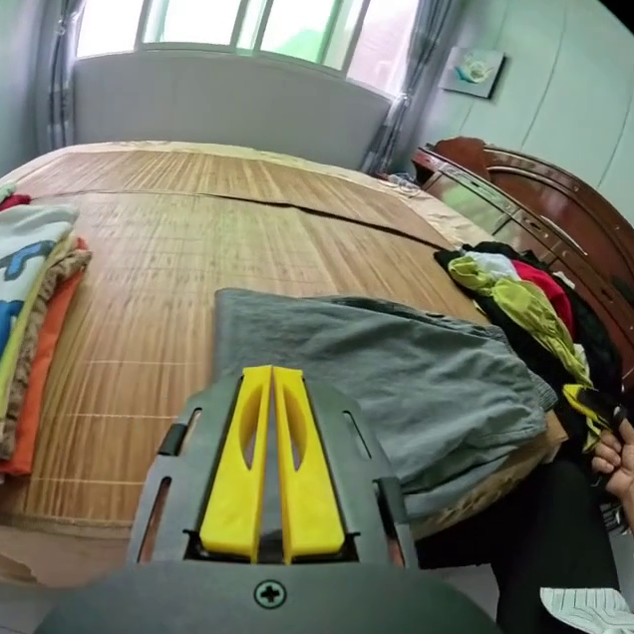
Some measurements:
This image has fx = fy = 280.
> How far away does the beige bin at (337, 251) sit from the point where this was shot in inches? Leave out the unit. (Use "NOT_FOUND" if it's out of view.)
NOT_FOUND
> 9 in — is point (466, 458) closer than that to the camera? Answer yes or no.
no
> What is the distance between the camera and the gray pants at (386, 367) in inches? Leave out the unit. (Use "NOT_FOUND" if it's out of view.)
16.9
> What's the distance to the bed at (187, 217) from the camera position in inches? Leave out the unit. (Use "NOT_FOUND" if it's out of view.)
25.7
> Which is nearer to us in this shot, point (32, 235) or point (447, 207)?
point (32, 235)
